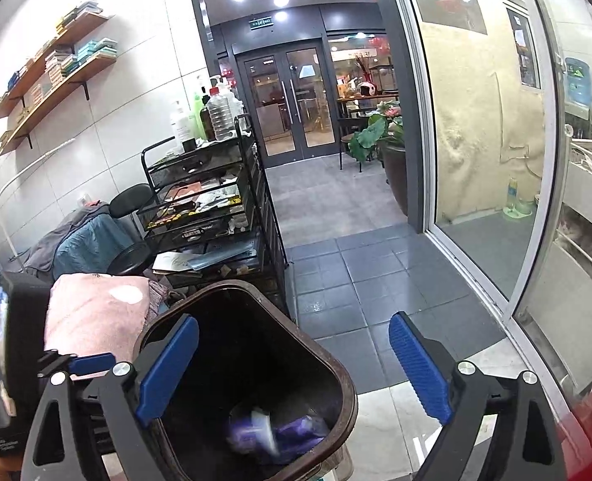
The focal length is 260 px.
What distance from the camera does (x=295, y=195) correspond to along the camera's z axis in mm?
2789

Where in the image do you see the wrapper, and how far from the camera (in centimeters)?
(301,430), 36.4 centimeters

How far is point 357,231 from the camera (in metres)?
1.866

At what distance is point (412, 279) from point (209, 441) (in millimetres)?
1162

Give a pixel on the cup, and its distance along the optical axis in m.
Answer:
(254,433), 0.379 m

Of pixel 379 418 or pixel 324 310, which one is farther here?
pixel 324 310

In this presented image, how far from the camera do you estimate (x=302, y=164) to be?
3930 mm

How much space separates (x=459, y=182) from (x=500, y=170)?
412 mm

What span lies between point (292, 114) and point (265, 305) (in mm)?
4250

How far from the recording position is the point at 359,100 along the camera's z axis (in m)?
3.587

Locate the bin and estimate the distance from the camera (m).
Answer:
(346, 398), 0.197 m

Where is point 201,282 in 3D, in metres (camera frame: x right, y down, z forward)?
(-0.294, 0.129, 0.752)

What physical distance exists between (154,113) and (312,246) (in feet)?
4.143

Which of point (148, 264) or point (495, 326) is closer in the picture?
point (495, 326)

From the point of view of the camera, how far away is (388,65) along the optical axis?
3461 millimetres

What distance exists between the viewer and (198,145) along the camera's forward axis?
0.771 metres

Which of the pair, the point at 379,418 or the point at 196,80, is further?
the point at 196,80

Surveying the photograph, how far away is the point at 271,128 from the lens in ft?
13.362

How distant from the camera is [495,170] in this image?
49.93 inches

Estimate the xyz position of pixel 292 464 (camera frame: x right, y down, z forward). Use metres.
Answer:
(-0.003, 0.186, 0.152)

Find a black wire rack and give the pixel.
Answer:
(210, 211)

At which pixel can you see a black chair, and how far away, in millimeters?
[130, 258], 1042 millimeters
